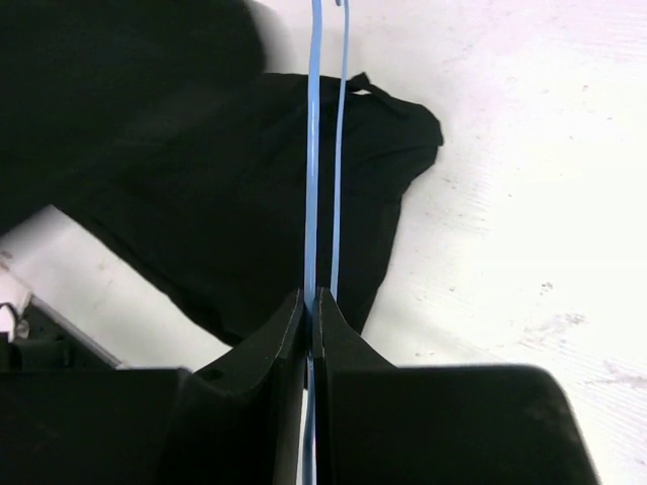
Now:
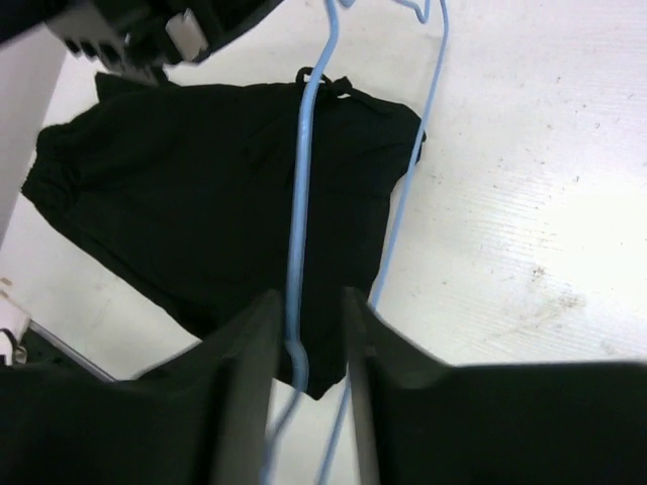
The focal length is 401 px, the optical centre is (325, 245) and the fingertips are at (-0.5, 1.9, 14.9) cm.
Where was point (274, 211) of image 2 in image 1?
[284, 207]
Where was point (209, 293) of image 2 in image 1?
[215, 285]
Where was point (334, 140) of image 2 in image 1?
[349, 139]
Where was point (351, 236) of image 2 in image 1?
[361, 239]
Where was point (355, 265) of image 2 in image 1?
[364, 267]
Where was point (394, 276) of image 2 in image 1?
[401, 279]
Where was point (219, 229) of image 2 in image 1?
[228, 221]
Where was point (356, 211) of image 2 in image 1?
[367, 214]
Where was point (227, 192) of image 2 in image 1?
[237, 184]
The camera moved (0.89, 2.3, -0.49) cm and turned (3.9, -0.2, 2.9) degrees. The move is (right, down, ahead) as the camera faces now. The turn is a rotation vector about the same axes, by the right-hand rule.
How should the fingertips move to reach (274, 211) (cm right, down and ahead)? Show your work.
Same point in image 1: (284, 207)
Lens distortion: small
Without the rotation = (284, 207) rotated by (-3.9, 0.2, -2.9) degrees = (284, 236)
Disparity in y = 236 - 211 = 25 px
Pixels from centre = 236 - 245 = -9 px
Depth = (focal length × move down - pixels from centre × move ahead) / disparity = (401 × 2.3 - (-9) × (-0.49)) / 25 = (922.3 - 4.41) / 25 = 917.89 / 25 = 36.7 cm
Right of the camera = (x - centre x) × depth / focal length = (274 - 325) × 36.7 / 401 = -4.7 cm
Down from the camera = (y - centre y) × depth / focal length = (211 - 245) × 36.7 / 401 = -3.1 cm
From the fingertips = (right, down, depth) - fingertips = (-4.7, -3.1, 36.7) - (-0.5, 1.9, 14.9) = (-4.2, -5.0, 21.8) cm
Would closing now pinch that exact spot? no
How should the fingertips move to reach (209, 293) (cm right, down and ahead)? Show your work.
Same point in image 1: (215, 285)
Lens distortion: small
Without the rotation = (215, 285) rotated by (-3.9, 0.2, -2.9) degrees = (218, 318)
Disparity in y = 318 - 293 = 25 px
Pixels from centre = 318 - 245 = 73 px
Depth = (focal length × move down - pixels from centre × move ahead) / disparity = (401 × 2.3 - 73 × (-0.49)) / 25 = (922.3 - (-35.77)) / 25 = 958.07 / 25 = 38.3 cm
Right of the camera = (x - centre x) × depth / focal length = (209 - 325) × 38.3 / 401 = -11.1 cm
Down from the camera = (y - centre y) × depth / focal length = (293 - 245) × 38.3 / 401 = 4.6 cm
From the fingertips = (right, down, depth) - fingertips = (-11.1, 4.6, 38.3) - (-0.5, 1.9, 14.9) = (-10.6, 2.7, 23.4) cm
Would closing now pinch that exact spot? no
